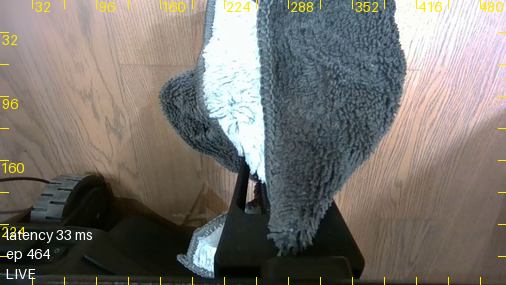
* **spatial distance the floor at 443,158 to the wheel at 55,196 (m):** 0.71
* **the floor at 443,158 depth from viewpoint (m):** 0.50
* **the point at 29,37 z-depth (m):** 0.41
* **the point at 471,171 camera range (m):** 0.52
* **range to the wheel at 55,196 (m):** 0.41
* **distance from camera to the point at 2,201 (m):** 0.53
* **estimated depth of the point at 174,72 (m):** 0.43
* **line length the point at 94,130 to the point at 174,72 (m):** 0.19
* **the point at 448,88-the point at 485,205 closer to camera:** point at 448,88
